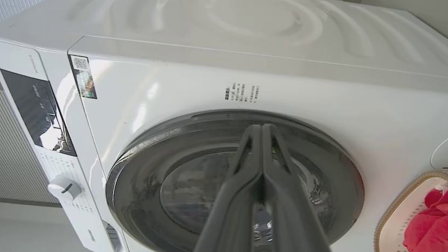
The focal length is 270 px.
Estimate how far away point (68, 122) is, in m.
0.402
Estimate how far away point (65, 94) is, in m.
0.373
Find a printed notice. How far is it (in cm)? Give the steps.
Position in the image: (240, 92)
Edge pixels: (224, 90), (259, 94)
Size in pixels = sqrt((259 - 224)^2 + (94 - 90)^2) = 35 px
True size ≈ 4.8 cm
Distance from the camera = focal length * true size / size in pixels = 270 * 4.8 / 35 = 37.0 cm
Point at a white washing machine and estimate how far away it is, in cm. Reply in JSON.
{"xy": [149, 62], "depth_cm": 34.5}
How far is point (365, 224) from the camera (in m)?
0.588
